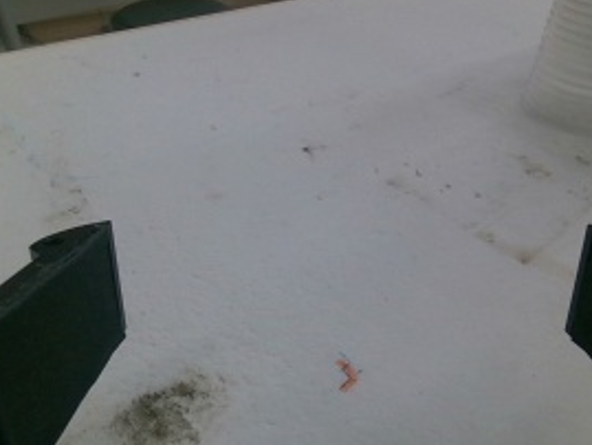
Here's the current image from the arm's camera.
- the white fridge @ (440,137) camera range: Can't see any white fridge
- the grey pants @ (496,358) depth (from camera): No grey pants in this image
